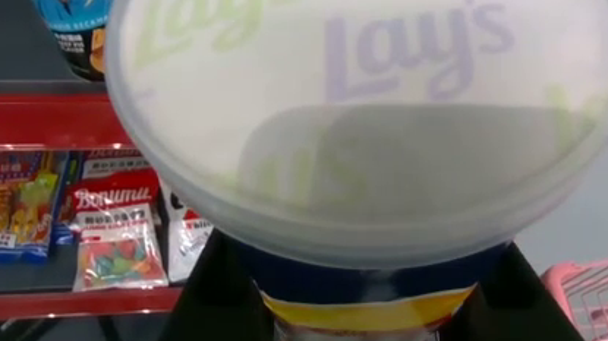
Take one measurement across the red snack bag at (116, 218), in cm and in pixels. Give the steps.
Actual span ≈ 16.4 cm
Opposite edges: (115, 174), (120, 287)
Span in pixels = √((120 - 115)² + (287 - 174)²) = 113 px
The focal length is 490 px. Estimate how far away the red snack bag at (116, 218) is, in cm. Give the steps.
Distance = focal length × actual span / span in pixels = 490 × 16.4 / 113 = 71.1 cm
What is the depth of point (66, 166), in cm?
73.9
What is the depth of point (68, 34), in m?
0.292
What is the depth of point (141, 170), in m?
0.727
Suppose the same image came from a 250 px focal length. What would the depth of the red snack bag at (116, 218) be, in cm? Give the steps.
Distance = focal length × actual span / span in pixels = 250 × 16.4 / 113 = 36.3 cm
